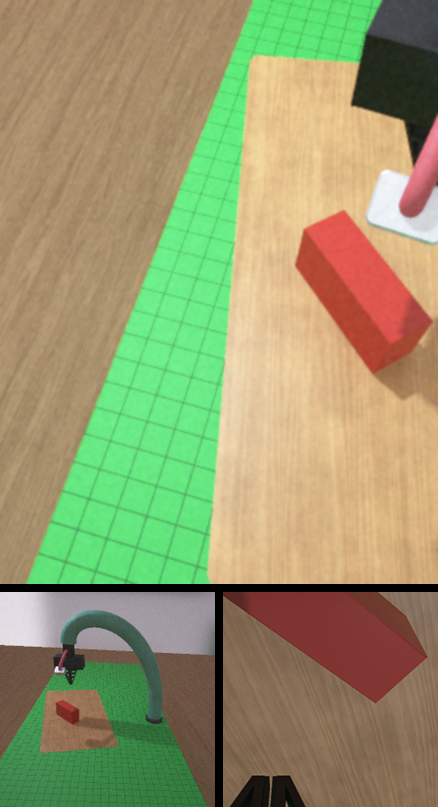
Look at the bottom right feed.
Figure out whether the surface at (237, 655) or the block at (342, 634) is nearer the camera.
the block at (342, 634)
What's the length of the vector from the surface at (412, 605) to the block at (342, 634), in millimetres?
94 mm
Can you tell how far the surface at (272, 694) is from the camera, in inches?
13.2 in
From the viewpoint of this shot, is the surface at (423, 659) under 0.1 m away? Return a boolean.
false
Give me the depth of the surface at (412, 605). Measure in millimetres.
291 mm
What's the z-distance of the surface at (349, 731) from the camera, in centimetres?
36.4 cm
